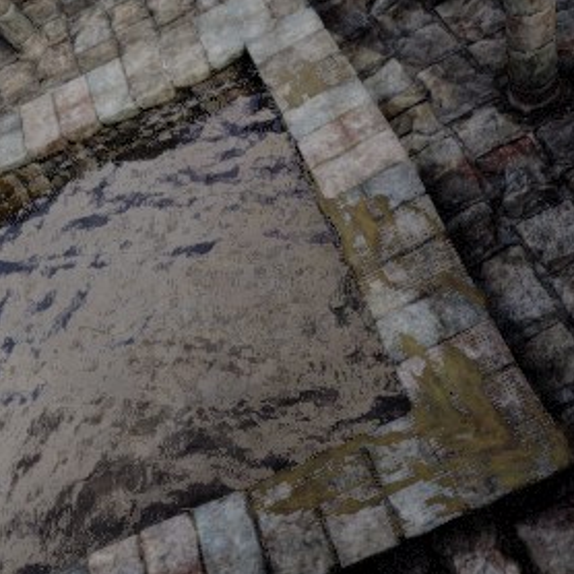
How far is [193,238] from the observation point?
10.4 m

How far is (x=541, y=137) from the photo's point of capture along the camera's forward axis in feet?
27.9

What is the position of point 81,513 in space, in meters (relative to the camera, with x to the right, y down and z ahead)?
(-2.61, 2.94, 8.63)

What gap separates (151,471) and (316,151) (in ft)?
15.9

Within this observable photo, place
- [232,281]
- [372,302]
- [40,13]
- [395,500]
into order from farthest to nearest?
[40,13], [232,281], [372,302], [395,500]

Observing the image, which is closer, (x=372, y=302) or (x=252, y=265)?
(x=372, y=302)

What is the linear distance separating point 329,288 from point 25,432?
4816mm

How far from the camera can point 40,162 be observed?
12100 mm

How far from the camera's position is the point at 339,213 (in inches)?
344

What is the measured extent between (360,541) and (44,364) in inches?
233

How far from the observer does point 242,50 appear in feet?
37.3

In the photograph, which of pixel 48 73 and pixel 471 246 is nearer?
pixel 471 246

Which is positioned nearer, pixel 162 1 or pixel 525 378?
pixel 525 378

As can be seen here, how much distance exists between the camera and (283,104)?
10158 mm

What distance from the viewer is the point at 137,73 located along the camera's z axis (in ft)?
39.1

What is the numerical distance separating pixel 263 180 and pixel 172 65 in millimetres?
2850

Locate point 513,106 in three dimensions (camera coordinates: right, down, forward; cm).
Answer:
(306, -240, 881)

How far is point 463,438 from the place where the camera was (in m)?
6.63

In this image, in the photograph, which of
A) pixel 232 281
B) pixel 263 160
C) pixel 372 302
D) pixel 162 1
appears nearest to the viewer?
pixel 372 302

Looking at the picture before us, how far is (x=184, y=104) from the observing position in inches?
469

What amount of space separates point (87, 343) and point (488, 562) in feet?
21.4

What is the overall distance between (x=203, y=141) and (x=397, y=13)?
12.2 ft

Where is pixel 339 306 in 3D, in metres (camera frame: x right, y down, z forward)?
(0.73, 0.29, 8.74)
